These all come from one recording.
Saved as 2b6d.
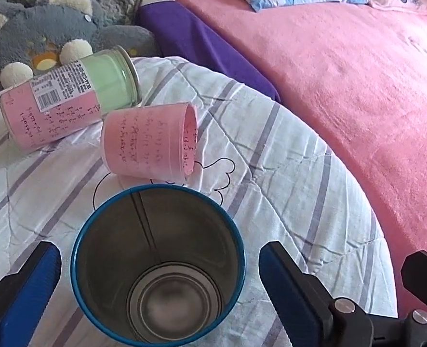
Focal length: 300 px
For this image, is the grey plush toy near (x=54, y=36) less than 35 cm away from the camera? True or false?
False.

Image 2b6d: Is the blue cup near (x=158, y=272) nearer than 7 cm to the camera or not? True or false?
False.

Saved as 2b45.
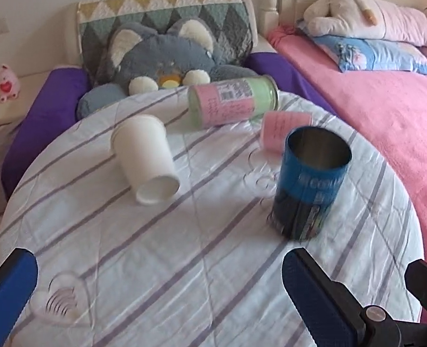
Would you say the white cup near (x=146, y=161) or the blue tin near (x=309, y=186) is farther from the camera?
The white cup.

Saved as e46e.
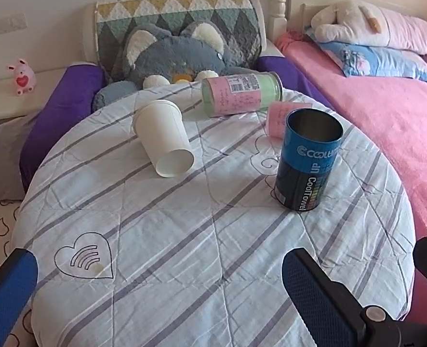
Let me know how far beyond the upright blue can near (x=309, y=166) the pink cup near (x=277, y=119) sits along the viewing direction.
12.9 cm.

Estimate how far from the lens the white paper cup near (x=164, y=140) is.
37.1 cm.

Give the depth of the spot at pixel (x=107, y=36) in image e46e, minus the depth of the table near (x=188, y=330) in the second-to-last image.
79.2 cm.

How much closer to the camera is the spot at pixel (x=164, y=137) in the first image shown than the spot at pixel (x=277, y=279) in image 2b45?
6.8 cm.

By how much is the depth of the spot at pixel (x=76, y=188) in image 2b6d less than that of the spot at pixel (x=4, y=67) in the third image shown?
93.6 cm.

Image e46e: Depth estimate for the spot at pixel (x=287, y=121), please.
31.4 cm.

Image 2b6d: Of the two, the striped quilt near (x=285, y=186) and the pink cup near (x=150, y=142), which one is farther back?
The striped quilt.

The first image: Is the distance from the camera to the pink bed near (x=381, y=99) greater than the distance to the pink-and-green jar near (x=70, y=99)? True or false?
True.

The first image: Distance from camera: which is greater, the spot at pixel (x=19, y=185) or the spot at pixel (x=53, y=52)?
The spot at pixel (x=53, y=52).

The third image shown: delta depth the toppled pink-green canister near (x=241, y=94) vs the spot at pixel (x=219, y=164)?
6.3 cm.

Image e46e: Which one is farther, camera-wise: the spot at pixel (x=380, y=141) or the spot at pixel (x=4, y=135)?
The spot at pixel (x=4, y=135).

